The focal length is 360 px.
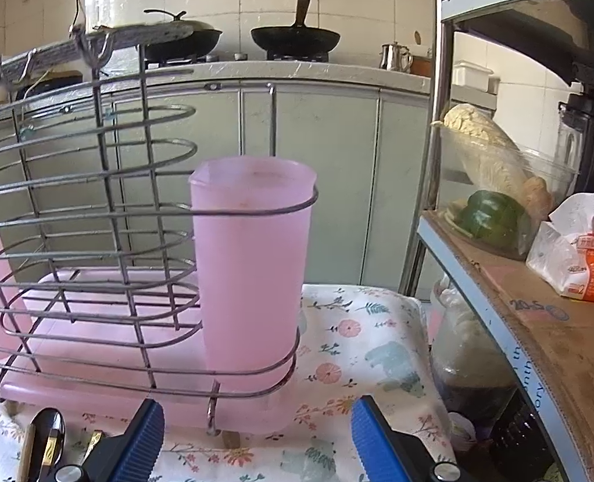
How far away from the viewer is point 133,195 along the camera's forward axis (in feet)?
3.470

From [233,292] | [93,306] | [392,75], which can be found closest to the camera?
[233,292]

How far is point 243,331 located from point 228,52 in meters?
1.509

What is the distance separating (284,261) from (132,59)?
1.627m

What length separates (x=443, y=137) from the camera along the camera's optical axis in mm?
511

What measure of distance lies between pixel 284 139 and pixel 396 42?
0.840 m

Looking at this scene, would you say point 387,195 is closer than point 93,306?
No

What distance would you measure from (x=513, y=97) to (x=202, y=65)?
0.882 meters

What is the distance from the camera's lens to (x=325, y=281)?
1.210 meters

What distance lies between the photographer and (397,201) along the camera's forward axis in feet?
3.571

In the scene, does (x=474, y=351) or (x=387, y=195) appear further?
(x=387, y=195)

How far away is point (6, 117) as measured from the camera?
32.51 inches

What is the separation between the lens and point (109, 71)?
53.51 inches

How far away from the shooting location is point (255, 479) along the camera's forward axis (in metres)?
0.179

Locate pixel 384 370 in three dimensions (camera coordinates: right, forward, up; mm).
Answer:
(69, 258, -97)

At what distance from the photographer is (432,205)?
1.970ft

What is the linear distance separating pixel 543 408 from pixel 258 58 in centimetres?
153.2

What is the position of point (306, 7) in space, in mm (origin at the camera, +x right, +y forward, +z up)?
(44, 874, 683)

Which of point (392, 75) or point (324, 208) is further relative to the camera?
point (324, 208)

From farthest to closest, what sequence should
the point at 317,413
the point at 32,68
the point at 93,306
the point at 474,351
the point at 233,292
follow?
the point at 474,351, the point at 93,306, the point at 317,413, the point at 233,292, the point at 32,68

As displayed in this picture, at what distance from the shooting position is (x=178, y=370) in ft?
0.616

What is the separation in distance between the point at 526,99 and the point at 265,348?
1006mm

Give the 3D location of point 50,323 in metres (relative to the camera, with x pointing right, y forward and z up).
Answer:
(-0.205, 0.242, -0.061)
